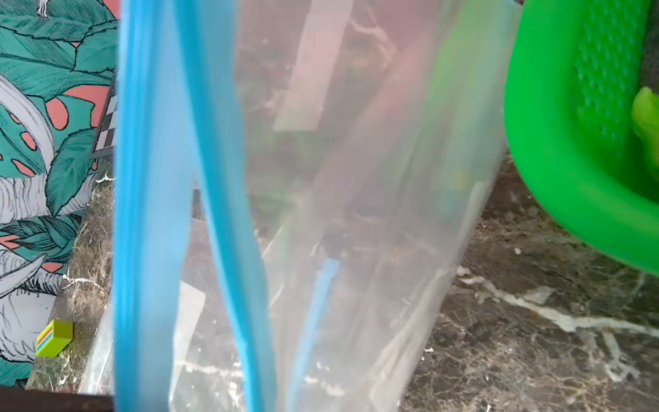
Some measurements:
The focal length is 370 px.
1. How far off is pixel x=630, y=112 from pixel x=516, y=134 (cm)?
approx. 9.0 cm
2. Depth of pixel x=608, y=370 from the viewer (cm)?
approx. 18.7 cm
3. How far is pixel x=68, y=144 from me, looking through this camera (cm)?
approx. 59.3 cm
